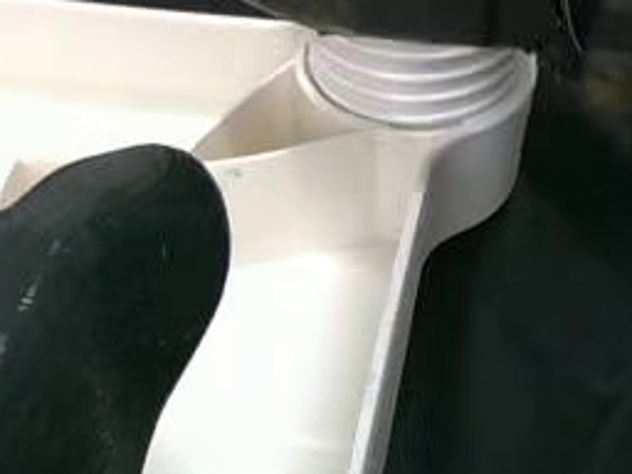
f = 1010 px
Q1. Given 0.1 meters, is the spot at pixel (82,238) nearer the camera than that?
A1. yes

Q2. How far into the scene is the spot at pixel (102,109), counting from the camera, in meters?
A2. Somewhere near 0.242 meters.

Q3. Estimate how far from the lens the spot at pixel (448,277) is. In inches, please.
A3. Depth: 8.7 inches.

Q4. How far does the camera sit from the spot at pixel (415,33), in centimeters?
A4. Roughly 16.8 centimeters.

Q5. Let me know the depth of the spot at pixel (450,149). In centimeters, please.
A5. 19.6 centimeters.

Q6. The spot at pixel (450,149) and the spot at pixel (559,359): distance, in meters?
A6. Straight line: 0.050 meters.

